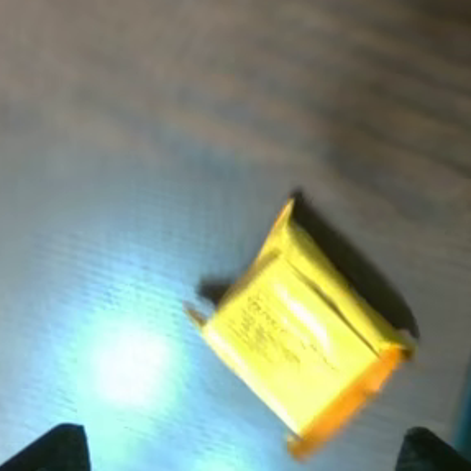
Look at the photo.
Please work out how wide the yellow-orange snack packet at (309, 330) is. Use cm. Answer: around 6.3 centimetres
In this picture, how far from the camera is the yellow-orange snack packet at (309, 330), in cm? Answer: around 18.9 centimetres
